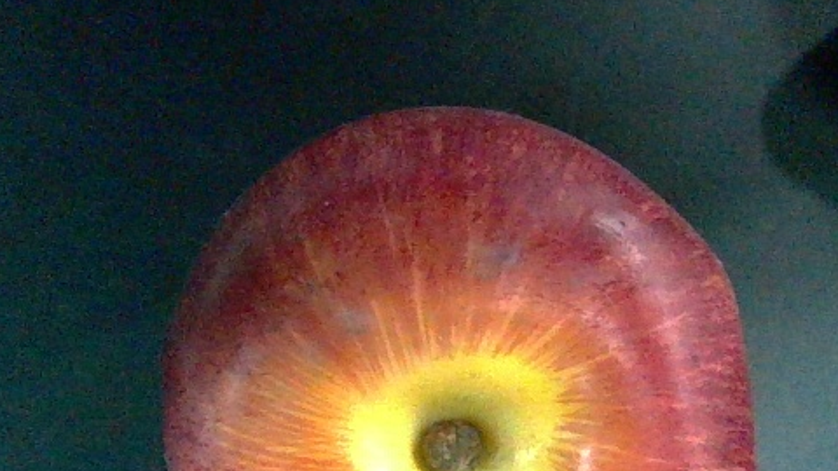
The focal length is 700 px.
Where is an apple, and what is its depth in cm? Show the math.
Pixel: (461, 445)
Opposite edges: (164, 416), (751, 416)
Size in the image = 751 - 164 = 587 px
Physical size ≈ 6.2 cm
Distance from the camera = focal length × physical size / size in the image = 700 × 6.2 / 587 = 7.4 cm
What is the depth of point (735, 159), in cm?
17.6
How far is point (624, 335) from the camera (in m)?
0.070
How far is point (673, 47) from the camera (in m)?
0.179
